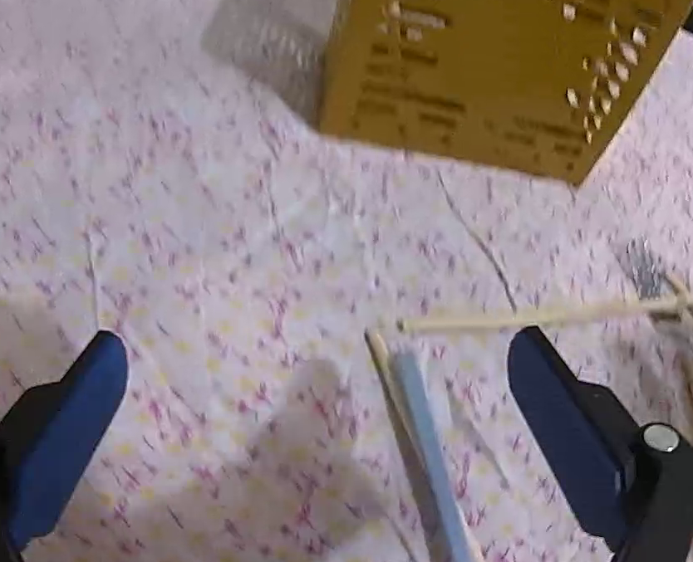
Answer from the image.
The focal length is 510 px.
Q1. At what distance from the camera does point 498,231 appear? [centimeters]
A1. 23.2 cm.

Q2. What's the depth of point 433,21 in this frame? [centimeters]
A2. 18.7 cm.

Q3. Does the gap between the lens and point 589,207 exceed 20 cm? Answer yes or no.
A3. Yes.

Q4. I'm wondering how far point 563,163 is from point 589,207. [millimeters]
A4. 29 mm.

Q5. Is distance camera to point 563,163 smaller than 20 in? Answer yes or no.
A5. Yes.

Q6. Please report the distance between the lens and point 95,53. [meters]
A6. 0.234 m.

